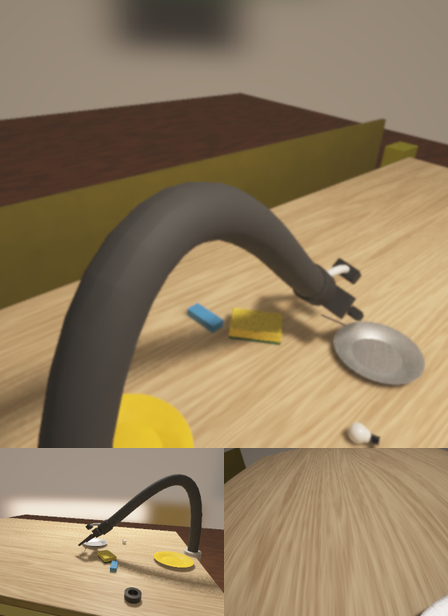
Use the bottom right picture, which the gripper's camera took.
How much farther than pixel (378, 543) is pixel (319, 514) from the camera, in mm? Answer: 71
How much farther than pixel (390, 561) is pixel (406, 495) from the camera, in mm? Answer: 125
need distance pixel (406, 495) to pixel (390, 561)
Use mm. Answer: 172
what is distance between pixel (320, 511) and pixel (319, 514)
Use mm. Answer: 7
Could you work out the distance between pixel (378, 543) and pixel (242, 610), in mm? Answer: 158
Looking at this photo, is pixel (242, 610) or pixel (442, 517) farther from where the picture was taken? Answer: pixel (442, 517)
